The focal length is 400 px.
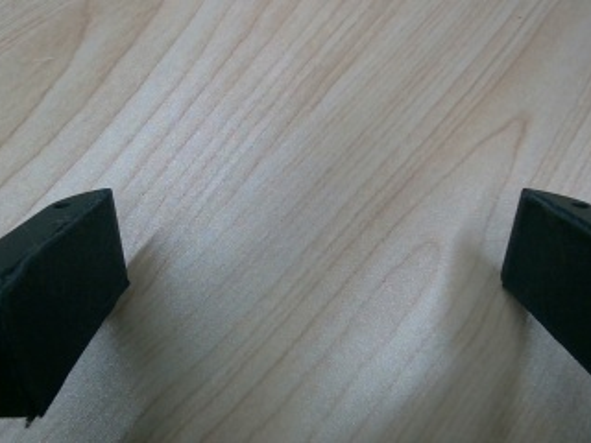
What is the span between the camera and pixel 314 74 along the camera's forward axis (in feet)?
0.39

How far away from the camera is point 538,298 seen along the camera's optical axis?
0.08 meters

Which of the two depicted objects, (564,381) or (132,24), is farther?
(132,24)

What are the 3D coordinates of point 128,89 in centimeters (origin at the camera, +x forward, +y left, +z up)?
(11.6, 4.9, 3.9)

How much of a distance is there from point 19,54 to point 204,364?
10.9 centimetres

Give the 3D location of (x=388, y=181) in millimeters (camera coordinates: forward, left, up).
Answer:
(107, -25, 11)

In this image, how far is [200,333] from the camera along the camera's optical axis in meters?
0.09

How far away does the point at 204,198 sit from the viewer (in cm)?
10.4

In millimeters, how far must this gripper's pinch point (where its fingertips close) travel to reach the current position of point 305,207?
4

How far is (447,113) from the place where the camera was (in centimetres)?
11.5

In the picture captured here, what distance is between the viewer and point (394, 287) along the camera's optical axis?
96 mm

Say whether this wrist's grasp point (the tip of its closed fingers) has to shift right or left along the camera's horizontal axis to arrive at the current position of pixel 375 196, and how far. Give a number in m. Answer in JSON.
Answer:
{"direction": "right", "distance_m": 0.018}

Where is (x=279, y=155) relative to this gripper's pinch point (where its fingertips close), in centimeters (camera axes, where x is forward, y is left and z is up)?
(0.1, 0.8, 1.3)

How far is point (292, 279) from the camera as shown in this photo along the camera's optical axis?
3.80 inches

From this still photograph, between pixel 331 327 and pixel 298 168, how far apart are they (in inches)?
1.66

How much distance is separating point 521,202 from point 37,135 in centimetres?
12.2

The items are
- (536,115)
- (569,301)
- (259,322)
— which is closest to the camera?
(569,301)

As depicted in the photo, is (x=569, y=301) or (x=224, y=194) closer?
(x=569, y=301)

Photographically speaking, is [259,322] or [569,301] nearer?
[569,301]

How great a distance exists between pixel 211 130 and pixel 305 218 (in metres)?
0.04

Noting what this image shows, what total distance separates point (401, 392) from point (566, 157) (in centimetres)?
7.9

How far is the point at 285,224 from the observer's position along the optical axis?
102mm

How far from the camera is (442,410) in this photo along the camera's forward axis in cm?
8.7

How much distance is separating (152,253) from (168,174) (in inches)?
0.87

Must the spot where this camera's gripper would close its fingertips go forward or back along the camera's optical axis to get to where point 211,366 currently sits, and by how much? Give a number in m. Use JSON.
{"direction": "back", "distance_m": 0.019}

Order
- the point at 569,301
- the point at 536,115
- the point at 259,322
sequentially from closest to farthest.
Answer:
the point at 569,301 → the point at 259,322 → the point at 536,115

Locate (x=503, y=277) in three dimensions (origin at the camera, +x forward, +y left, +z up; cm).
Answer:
(9.7, -5.0, -1.4)
